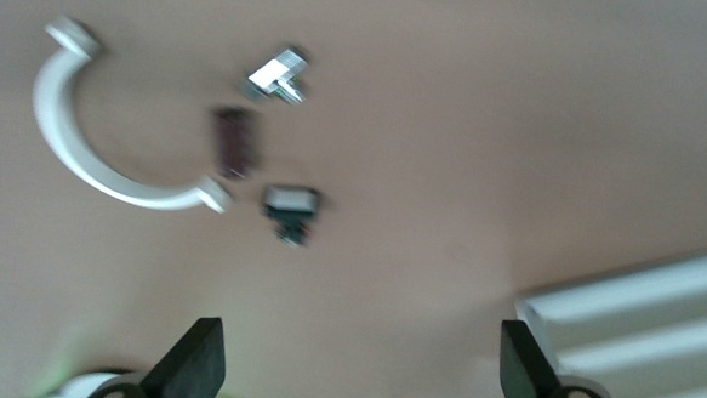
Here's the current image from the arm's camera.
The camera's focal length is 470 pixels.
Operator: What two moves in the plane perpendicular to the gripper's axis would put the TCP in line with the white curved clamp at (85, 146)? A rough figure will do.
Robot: 28 centimetres left, 6 centimetres up
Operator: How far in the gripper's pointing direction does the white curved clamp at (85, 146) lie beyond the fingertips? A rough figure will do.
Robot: 28 centimetres
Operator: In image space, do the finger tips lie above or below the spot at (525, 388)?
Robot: above
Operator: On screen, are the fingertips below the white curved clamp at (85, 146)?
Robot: yes
